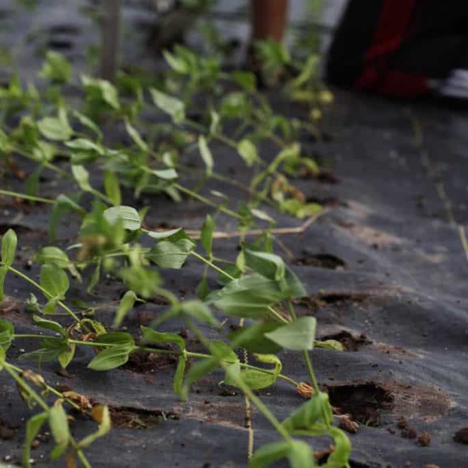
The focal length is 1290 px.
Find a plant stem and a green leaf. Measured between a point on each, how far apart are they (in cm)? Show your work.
Plant stem: at (244, 388), depth ≈ 97.1 cm
Green leaf: at (247, 297), depth ≈ 106.7 cm
Difference across the image ≈ 6.5 cm
Depth difference = 106.7 - 97.1 = 9.6 cm
Total distance = √(difference across the image² + depth difference²) = √(6.5² + 9.6²) = 11.6 cm
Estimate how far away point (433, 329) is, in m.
1.425
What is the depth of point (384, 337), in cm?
140.4
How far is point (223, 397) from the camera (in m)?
1.226
